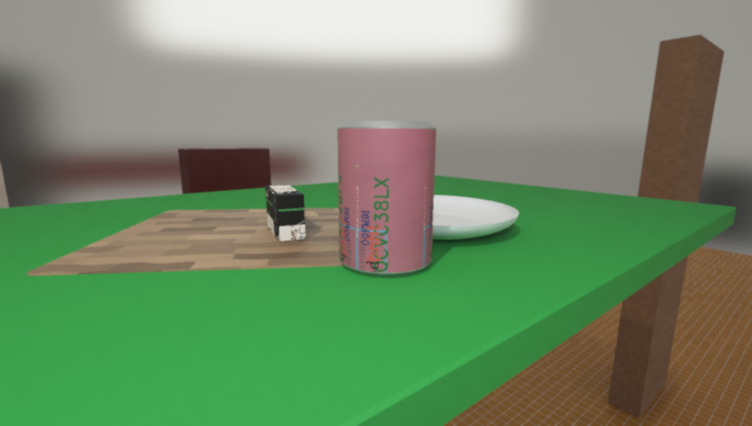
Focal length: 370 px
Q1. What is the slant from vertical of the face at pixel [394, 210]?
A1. 0 degrees

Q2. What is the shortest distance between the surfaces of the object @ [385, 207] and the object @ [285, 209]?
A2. 0.066 m

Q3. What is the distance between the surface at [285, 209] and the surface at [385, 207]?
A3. 0.136 m

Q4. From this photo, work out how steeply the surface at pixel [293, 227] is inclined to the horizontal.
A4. 90 degrees

